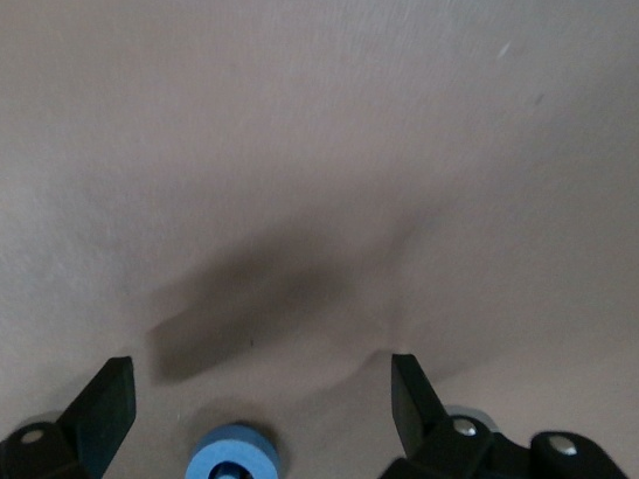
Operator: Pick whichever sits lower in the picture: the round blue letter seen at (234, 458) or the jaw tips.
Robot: In the picture, the round blue letter seen at (234, 458) appears lower than the jaw tips.
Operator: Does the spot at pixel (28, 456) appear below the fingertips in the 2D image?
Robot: Yes.
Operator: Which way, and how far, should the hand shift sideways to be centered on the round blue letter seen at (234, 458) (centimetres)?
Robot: Looks like 1.0 cm to the left.
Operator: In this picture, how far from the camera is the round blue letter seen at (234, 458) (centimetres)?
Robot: Looks like 15.6 cm.
